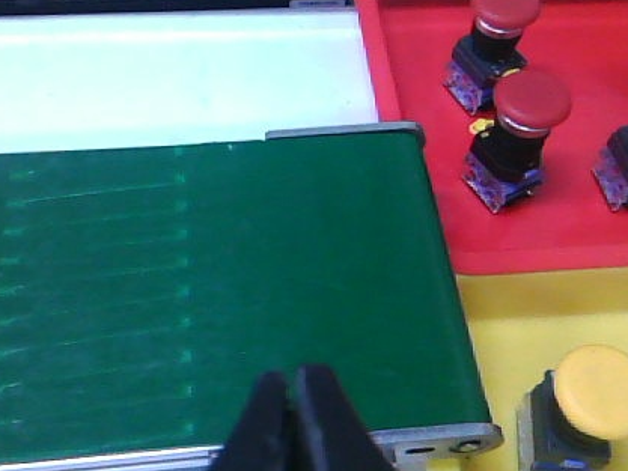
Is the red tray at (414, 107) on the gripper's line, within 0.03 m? No.
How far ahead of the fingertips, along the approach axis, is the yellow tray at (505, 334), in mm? ~240 mm.
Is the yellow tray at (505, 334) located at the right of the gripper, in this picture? Yes.
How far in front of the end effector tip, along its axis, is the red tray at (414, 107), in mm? ~368 mm.
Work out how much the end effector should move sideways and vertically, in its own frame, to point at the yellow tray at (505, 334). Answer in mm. Right 106 mm and down 116 mm.
